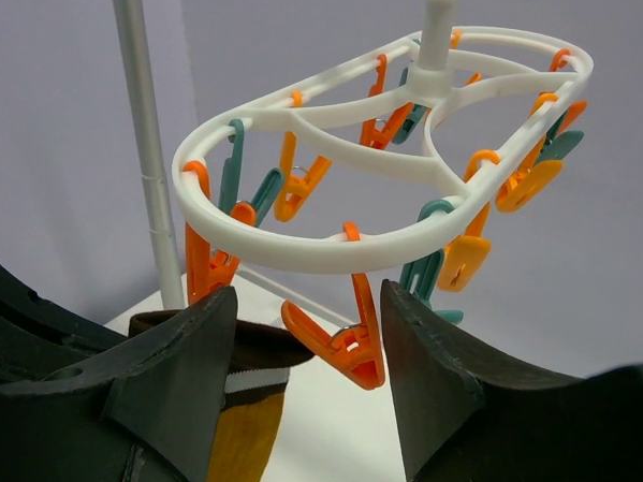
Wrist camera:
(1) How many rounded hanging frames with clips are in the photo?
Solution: Just one frame.
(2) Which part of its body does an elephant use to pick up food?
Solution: An elephant uses its trunk to pick up food.
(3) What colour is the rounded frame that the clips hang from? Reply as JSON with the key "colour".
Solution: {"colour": "white"}
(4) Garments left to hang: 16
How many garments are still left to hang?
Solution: There are 16 garments left to hang.
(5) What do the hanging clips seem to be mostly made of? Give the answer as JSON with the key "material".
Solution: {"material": "plastic"}
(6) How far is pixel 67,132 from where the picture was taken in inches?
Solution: 20.8
